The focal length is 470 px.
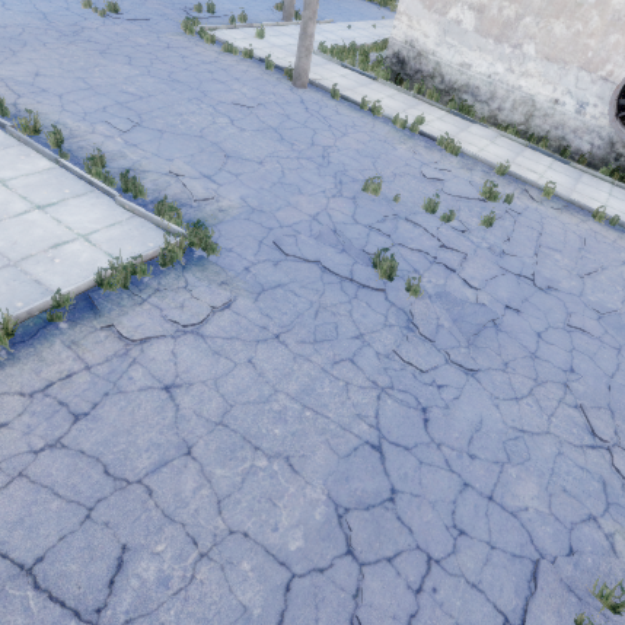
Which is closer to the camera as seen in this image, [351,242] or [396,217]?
[351,242]

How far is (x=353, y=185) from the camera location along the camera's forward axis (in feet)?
34.4

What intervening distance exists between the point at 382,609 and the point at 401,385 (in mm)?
2750

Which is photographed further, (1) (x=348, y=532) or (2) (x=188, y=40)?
(2) (x=188, y=40)

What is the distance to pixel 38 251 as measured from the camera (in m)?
7.30

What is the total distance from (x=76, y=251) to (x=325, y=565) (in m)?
5.67

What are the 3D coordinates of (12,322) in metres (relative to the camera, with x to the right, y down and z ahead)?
(-3.48, 0.10, 6.01)

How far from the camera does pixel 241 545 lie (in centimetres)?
473

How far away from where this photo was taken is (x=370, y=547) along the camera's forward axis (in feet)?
15.9

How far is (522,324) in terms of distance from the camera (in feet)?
25.8

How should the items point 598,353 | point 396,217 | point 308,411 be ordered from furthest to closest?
1. point 396,217
2. point 598,353
3. point 308,411

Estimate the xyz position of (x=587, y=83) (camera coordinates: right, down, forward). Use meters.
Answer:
(8.65, -7.20, 13.38)

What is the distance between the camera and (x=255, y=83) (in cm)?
1413

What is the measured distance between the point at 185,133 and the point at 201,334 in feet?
20.6

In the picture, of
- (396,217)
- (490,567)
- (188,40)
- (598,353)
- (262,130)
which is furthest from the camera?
(188,40)

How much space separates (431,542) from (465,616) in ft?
2.33

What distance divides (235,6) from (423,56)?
9.87 meters

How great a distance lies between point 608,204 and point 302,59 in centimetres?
1010

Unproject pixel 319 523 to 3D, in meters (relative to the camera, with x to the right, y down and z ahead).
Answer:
(0.10, 2.18, 4.96)

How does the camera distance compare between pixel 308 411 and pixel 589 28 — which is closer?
pixel 308 411

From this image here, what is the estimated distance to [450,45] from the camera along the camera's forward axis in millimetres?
15272

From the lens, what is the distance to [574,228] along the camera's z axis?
11.0 m

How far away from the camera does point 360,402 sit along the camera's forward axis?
614 cm
